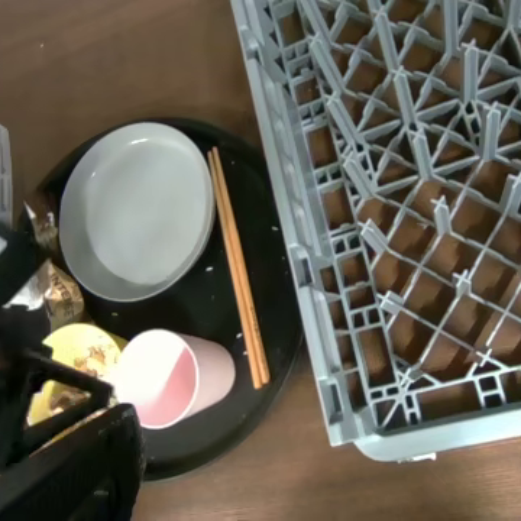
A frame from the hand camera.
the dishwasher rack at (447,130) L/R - Right.
